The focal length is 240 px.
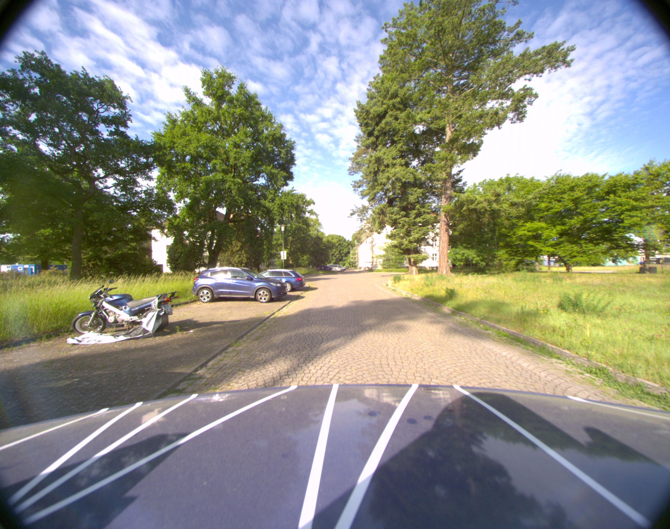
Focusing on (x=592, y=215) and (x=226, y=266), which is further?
(x=226, y=266)

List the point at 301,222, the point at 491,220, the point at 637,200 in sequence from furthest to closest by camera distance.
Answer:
1. the point at 301,222
2. the point at 637,200
3. the point at 491,220

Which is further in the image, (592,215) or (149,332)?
(592,215)

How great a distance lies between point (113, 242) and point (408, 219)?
31251 millimetres

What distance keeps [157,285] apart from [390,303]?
11.0 meters

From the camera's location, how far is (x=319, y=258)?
77.8 meters

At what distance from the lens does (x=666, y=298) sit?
844 centimetres

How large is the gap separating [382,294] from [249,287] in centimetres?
734

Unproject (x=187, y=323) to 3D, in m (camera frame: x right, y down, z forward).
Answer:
(-4.68, 1.76, 7.37)

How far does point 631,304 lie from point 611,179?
892 inches

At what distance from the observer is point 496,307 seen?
744cm

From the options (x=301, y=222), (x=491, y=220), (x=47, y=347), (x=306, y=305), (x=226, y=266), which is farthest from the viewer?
(x=301, y=222)

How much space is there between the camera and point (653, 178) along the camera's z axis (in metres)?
20.4

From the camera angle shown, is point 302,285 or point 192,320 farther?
point 302,285

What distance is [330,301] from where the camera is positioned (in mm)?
11038

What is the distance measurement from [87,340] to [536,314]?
11039 mm

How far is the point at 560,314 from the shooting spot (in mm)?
6359

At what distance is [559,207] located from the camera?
23.2m

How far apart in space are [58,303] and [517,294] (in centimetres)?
1467

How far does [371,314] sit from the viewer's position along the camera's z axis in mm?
8089

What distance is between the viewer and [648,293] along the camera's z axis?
990 centimetres

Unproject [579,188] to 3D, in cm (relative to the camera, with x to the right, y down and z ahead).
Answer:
(2454, -792, 2377)

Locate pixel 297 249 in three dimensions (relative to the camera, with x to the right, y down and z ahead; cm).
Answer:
(-1160, -521, 6997)
